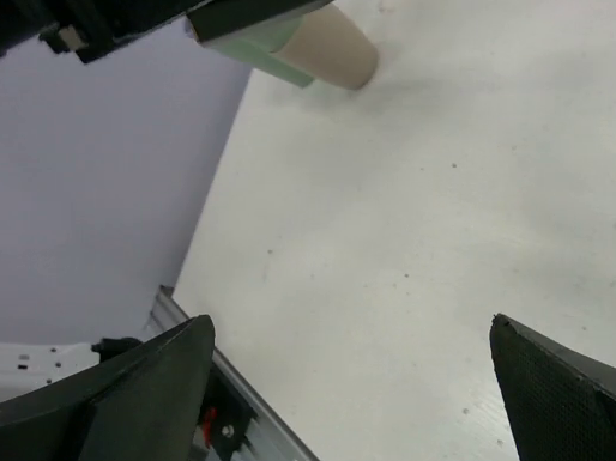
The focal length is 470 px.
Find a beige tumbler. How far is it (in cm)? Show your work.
Location: (328, 48)
Opposite edges: (313, 76), (355, 25)
Size in pixels = √((355 - 313)² + (76 - 25)²) = 66 px
Actual size ≈ 6.7 cm
Distance = focal length × actual size / size in pixels = 470 × 6.7 / 66 = 47.7 cm
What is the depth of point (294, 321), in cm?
51.2
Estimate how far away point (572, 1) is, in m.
0.349
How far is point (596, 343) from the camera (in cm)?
27.9
